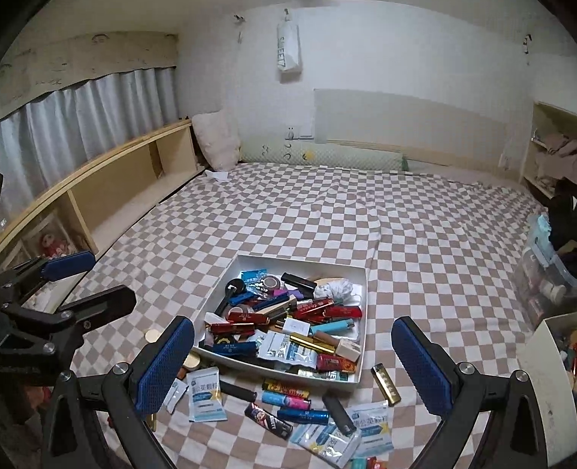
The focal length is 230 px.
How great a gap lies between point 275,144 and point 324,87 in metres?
0.42

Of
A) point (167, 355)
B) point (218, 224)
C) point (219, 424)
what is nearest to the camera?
point (167, 355)

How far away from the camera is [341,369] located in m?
0.32

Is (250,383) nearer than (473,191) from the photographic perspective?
Yes

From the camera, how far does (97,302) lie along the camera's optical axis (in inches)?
3.66

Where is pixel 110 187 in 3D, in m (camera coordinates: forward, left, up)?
(0.845, 0.827, 0.235)

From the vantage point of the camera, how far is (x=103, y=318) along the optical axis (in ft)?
0.30

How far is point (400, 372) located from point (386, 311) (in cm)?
14.4

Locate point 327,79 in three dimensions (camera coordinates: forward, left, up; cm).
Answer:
(103.4, -20.0, 82.8)

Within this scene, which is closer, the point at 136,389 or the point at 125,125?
the point at 136,389

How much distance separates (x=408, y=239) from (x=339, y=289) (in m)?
0.33

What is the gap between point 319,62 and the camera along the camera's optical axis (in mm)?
985

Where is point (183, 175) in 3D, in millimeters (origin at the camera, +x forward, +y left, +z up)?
(1131, 557, 321)

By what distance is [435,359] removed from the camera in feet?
0.22

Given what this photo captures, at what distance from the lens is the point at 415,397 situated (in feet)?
0.91

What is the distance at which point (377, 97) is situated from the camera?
1020 millimetres

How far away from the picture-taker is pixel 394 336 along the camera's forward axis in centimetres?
10.1

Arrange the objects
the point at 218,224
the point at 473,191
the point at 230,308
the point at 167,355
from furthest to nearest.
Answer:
the point at 473,191, the point at 218,224, the point at 230,308, the point at 167,355

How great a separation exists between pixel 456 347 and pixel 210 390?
1.541 ft

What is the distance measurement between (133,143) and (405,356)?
0.99 metres

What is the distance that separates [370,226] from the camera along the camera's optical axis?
0.70 m

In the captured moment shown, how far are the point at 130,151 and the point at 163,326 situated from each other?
670 millimetres

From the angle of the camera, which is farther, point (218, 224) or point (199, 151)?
point (199, 151)
